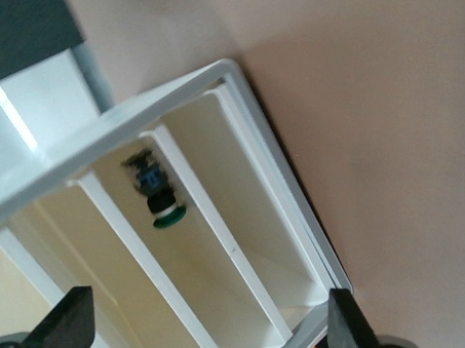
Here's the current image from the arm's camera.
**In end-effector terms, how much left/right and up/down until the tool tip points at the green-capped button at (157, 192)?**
0.071m left, 0.007m up

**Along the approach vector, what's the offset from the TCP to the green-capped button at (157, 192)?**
0.244m

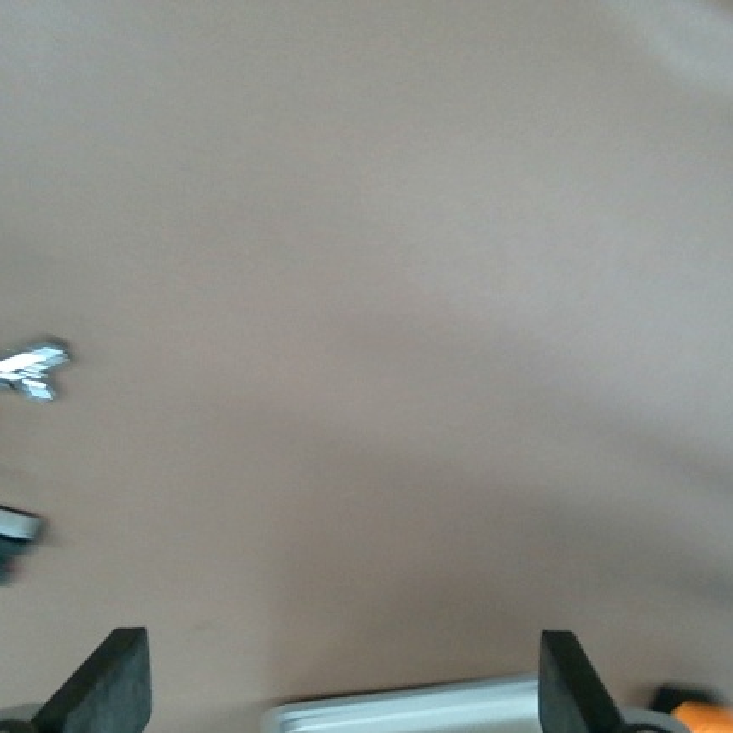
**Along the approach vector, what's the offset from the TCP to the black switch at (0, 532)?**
0.316m

